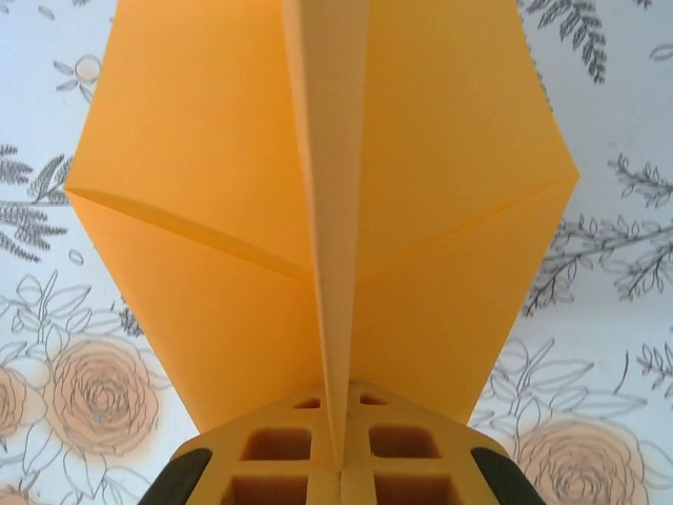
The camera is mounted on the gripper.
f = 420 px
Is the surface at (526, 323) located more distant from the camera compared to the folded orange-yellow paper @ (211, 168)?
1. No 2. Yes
2
